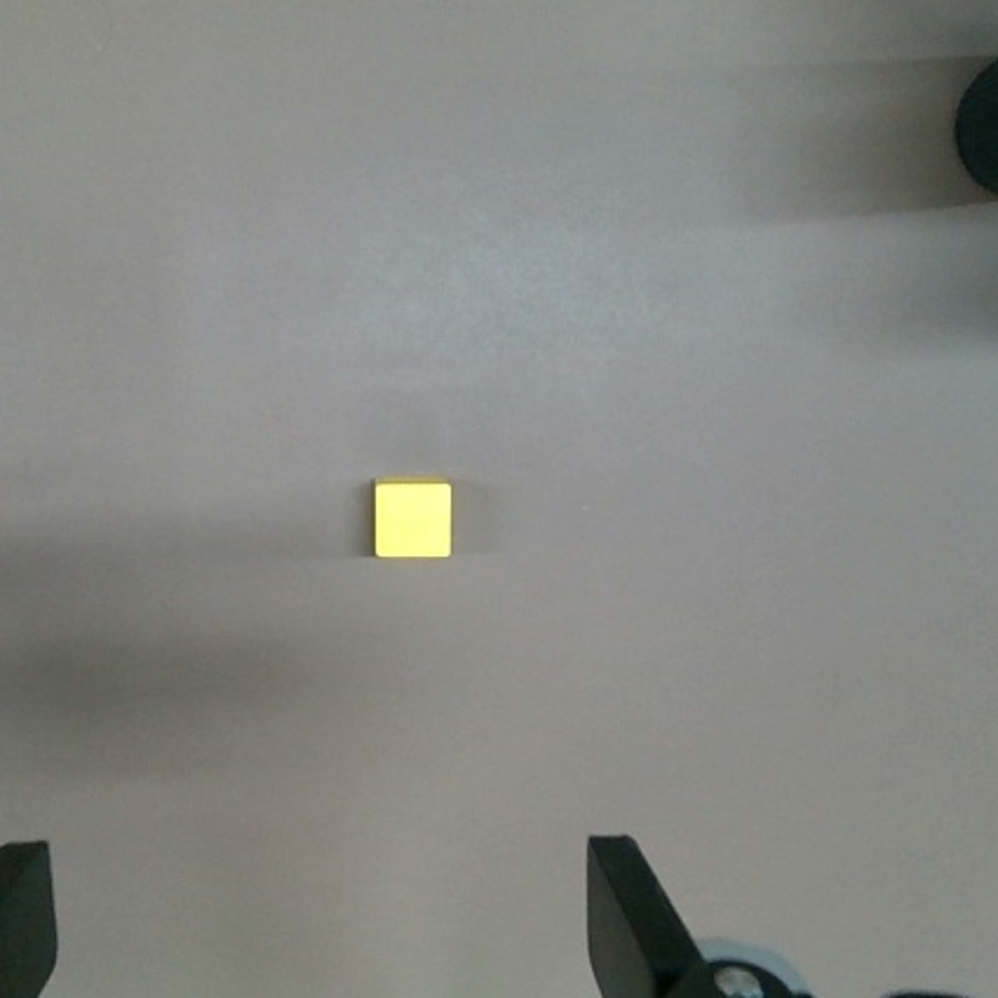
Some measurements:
| the yellow block width, estimated | 5 cm. |
